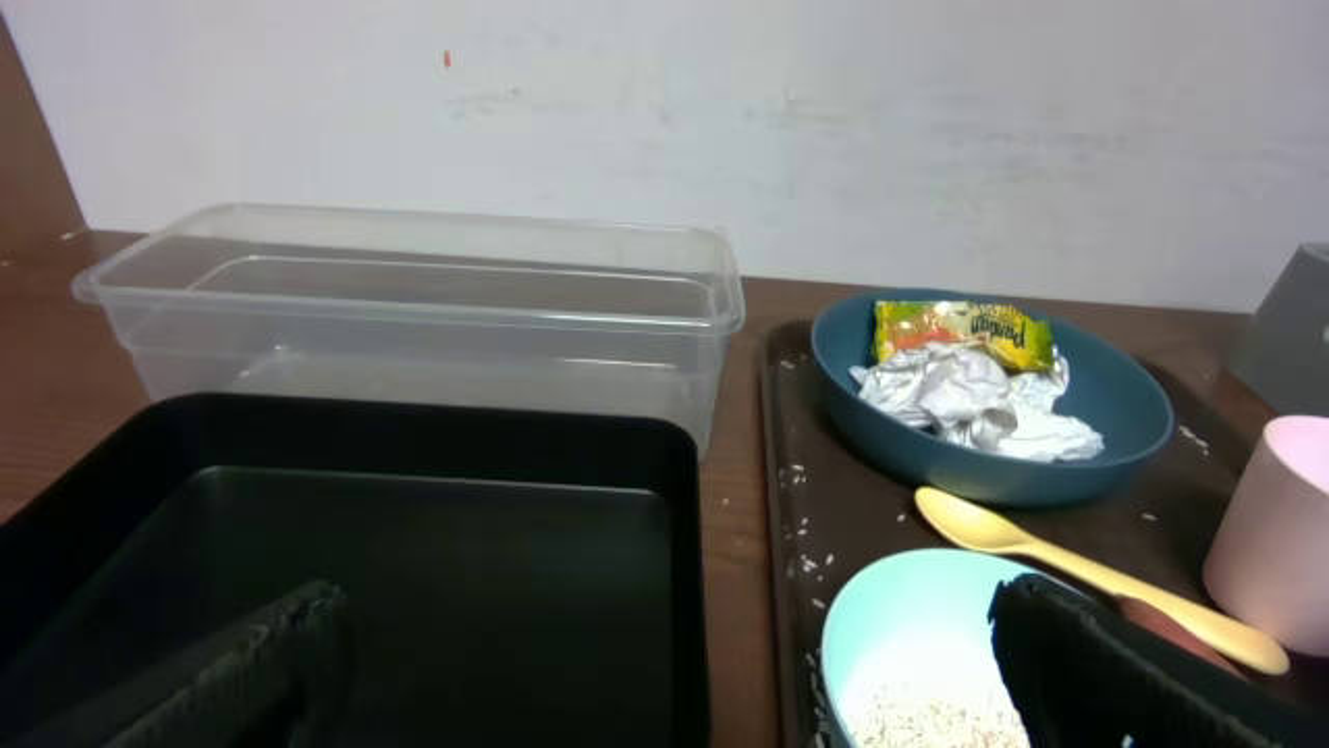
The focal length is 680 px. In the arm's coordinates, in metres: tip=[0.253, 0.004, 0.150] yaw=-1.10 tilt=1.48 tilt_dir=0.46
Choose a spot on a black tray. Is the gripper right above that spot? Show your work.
Black tray: at (495, 522)
Spot straight below the gripper: below the picture
Offset right in the picture ≈ -0.071 m
Offset up in the picture ≈ 0.179 m
Picture right, in the arm's axes = (cos(yaw), sin(yaw)) = (cos(-1.10), sin(-1.10)) = (0.454, -0.891)
Picture up, in the arm's axes = (-sin(yaw), cos(yaw)) = (0.891, 0.454)
Move = offset right × picture right + offset up × picture up = -0.071 × (0.454, -0.891) + 0.179 × (0.891, 0.454) = (0.127, 0.145) m
Goal = tip + move = (0.253, 0.004) + (0.127, 0.145) = (0.380, 0.149) m
Distance to move = √(0.127² + 0.145²) = 0.193 m
Lined up (within 0.02 m)? 0.193 ≥ 0.02, so no
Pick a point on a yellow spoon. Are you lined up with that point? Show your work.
Yellow spoon: at (977, 528)
Spot straight below the gripper: below the picture
Offset right in the picture ≈ 0.166 m
Offset up in the picture ≈ 0.180 m
Picture right, in the arm's axes = (cos(yaw), sin(yaw)) = (cos(-1.10), sin(-1.10)) = (0.454, -0.891)
Picture up, in the arm's axes = (-sin(yaw), cos(yaw)) = (0.891, 0.454)
Move = offset right × picture right + offset up × picture up = 0.166 × (0.454, -0.891) + 0.180 × (0.891, 0.454) = (0.236, -0.066) m
Goal = tip + move = (0.253, 0.004) + (0.236, -0.066) = (0.489, -0.062) m
Distance to move = √(0.236² + (-0.066)²) = 0.245 m
Lined up (within 0.02 m)? 0.245 ≥ 0.02, so no
